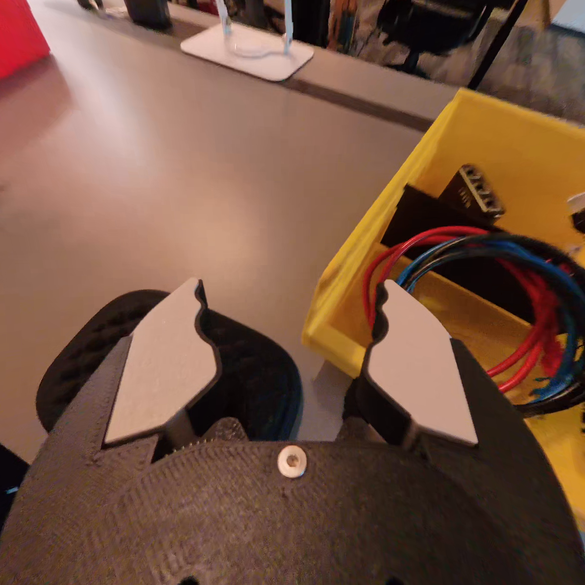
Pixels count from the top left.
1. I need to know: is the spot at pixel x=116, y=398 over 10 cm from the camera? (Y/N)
N
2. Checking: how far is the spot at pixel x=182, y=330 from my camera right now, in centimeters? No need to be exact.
about 9 cm
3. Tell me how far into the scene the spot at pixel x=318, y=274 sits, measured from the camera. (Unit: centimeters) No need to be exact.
about 26 cm
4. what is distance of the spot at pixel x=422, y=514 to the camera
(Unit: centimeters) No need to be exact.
about 4 cm
